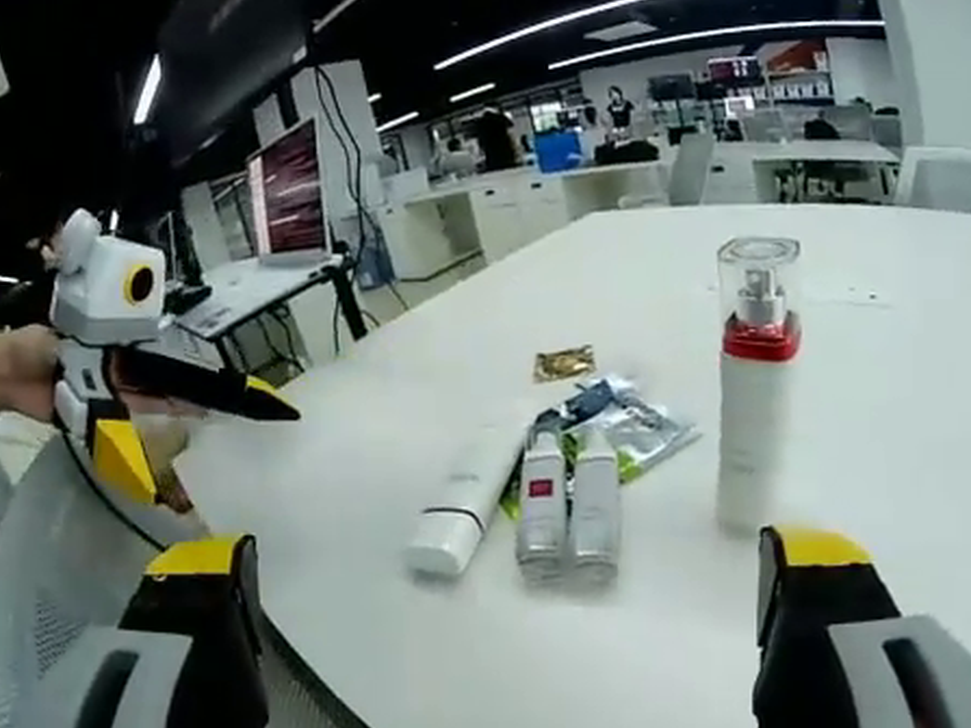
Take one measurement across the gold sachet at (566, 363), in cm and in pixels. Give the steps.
Real span ≈ 6.3 cm
Edge pixels: (534, 369), (592, 359)
Span in pixels = √((592 - 534)² + (369 - 359)²) = 59 px
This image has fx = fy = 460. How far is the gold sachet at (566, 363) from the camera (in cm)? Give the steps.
Distance from the camera = focal length · real span / span in pixels = 460 · 6.3 / 59 = 49.1 cm
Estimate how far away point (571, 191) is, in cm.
277.9
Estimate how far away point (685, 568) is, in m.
0.227
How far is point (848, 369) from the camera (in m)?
0.339
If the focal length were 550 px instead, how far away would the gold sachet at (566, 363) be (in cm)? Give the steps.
Distance from the camera = focal length · real span / span in pixels = 550 · 6.3 / 59 = 58.7 cm
